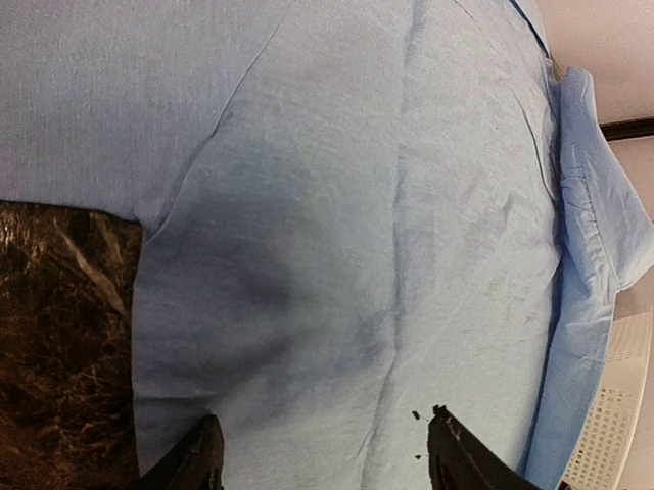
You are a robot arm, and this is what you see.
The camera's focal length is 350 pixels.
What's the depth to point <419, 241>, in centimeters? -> 14.3 cm.
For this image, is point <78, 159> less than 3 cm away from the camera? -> No.
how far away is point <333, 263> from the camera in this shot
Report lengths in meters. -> 0.118 m.
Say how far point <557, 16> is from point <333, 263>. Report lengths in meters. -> 0.503 m.
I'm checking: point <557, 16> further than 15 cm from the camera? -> Yes.
